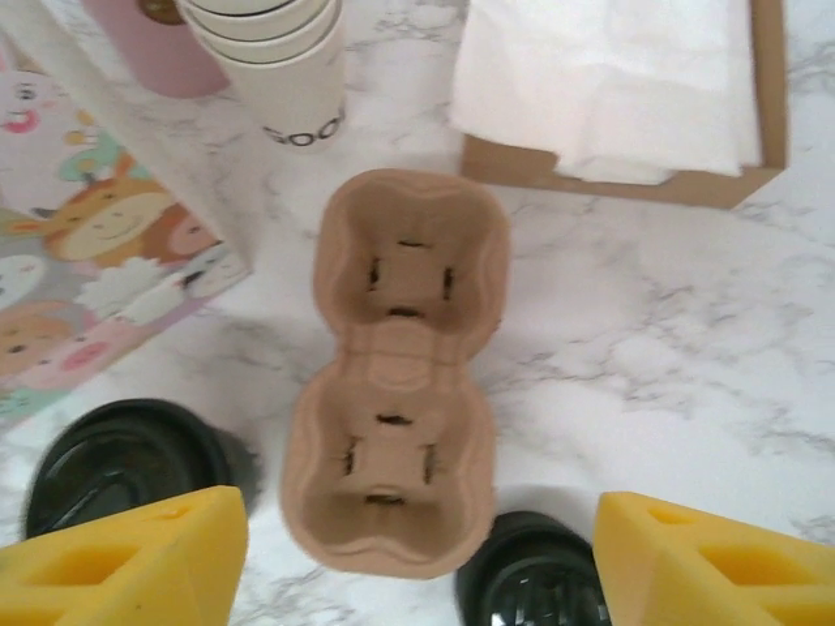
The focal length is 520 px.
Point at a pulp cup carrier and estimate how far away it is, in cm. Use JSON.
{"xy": [399, 432], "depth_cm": 30.1}
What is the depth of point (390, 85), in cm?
40.2
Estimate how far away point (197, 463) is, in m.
0.221
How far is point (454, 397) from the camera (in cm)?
27.5
